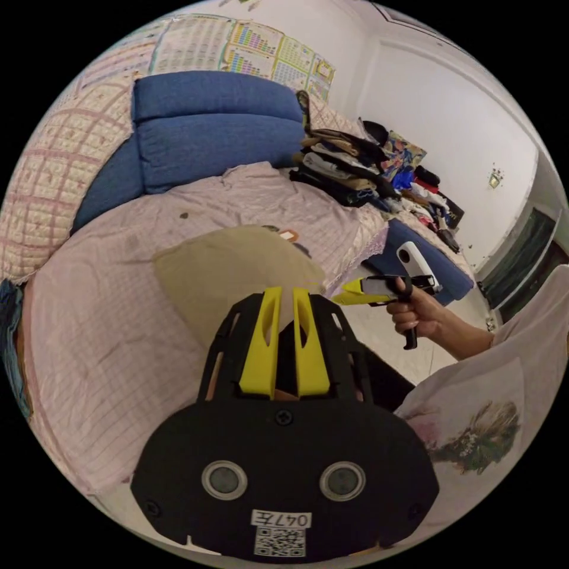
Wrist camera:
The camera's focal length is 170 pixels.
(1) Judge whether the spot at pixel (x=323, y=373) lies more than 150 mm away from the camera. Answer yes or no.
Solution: no
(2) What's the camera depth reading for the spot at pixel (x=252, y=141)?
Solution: 703 mm
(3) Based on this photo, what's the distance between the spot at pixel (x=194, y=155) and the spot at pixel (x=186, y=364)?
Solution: 835 mm
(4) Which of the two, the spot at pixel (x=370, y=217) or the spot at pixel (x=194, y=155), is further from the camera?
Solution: the spot at pixel (x=370, y=217)
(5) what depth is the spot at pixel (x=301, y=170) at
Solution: 857 mm
